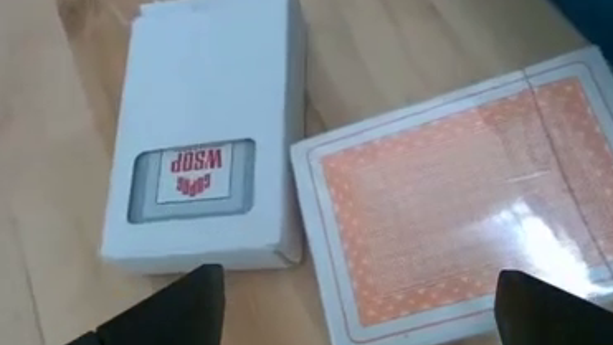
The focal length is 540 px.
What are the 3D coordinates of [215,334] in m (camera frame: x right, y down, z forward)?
(-0.017, 0.030, 0.097)

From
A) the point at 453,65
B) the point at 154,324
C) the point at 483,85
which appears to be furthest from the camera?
the point at 453,65

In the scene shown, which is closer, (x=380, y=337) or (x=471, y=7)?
(x=380, y=337)

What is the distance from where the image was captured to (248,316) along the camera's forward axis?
0.545 ft

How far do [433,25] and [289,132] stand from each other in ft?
0.213

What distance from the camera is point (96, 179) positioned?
0.668 ft

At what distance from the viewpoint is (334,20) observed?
19.9 centimetres

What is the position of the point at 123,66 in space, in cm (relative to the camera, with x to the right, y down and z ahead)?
(-7.5, -4.3, 22.1)

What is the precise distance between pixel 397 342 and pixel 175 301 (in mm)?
68

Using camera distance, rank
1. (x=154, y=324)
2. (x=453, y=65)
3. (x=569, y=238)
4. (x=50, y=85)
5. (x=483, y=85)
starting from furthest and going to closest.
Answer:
(x=50, y=85)
(x=453, y=65)
(x=483, y=85)
(x=569, y=238)
(x=154, y=324)

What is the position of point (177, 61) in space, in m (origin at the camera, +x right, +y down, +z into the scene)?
(-0.044, -0.038, 0.187)

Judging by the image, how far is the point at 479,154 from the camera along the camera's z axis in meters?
0.145

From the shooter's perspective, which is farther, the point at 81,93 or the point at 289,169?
the point at 81,93

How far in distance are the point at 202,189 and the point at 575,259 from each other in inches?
4.13

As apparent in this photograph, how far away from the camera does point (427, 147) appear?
5.89 inches

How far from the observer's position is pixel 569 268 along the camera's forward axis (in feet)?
0.420

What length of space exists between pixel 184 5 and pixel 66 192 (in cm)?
8.3

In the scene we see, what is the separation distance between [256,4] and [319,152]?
0.207 ft

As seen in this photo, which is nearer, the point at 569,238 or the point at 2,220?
the point at 569,238

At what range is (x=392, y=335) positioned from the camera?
5.27 inches

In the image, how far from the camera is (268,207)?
0.510 feet

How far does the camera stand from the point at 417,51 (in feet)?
0.605

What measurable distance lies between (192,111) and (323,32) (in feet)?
0.190
